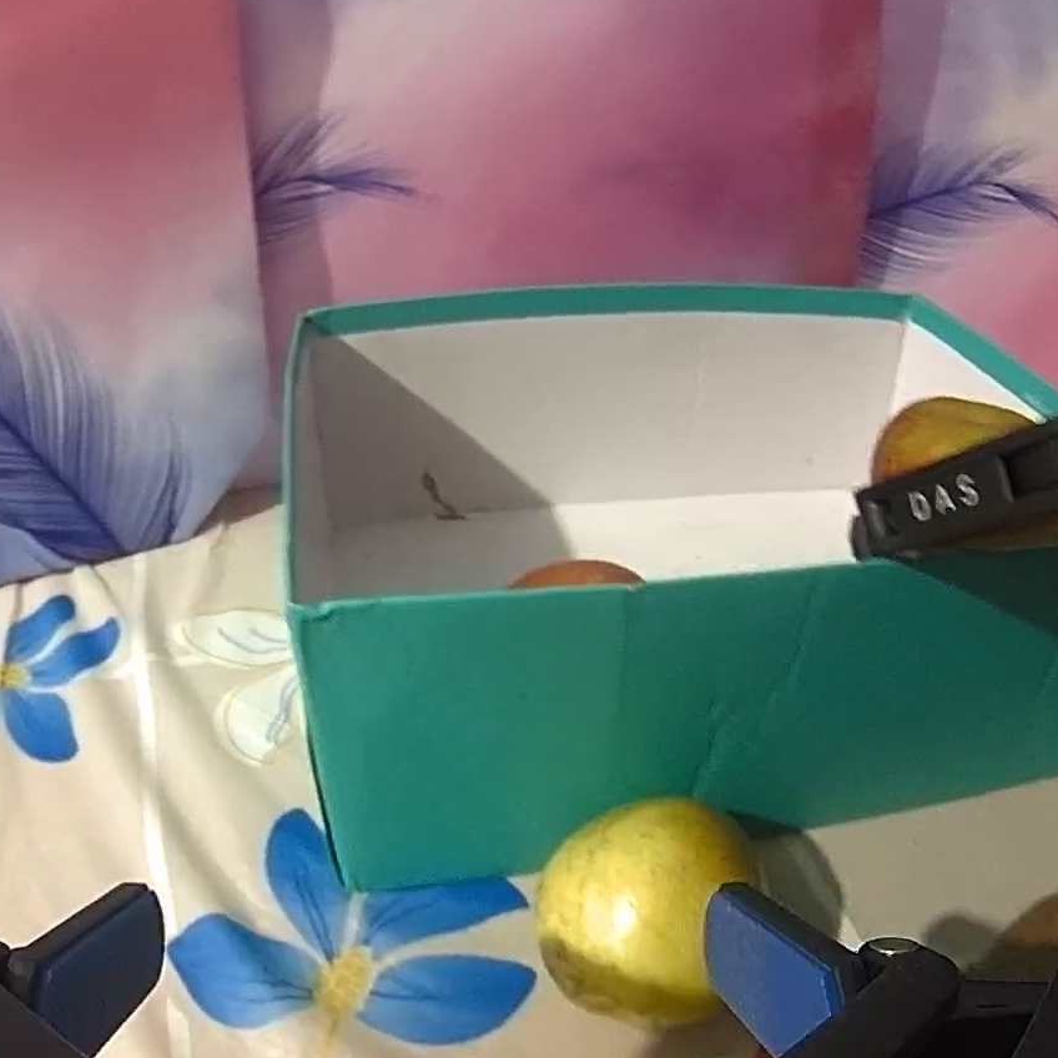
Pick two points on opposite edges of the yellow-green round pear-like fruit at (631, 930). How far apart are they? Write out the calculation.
Physical size ≈ 5.7 cm
Edge pixels: (605, 1016), (672, 799)
Apparent size = √((672 − 605)² + (1016 − 799)²) = 227 px
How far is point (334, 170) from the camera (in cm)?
36.7
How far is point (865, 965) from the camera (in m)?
0.096
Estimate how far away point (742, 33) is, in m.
0.350
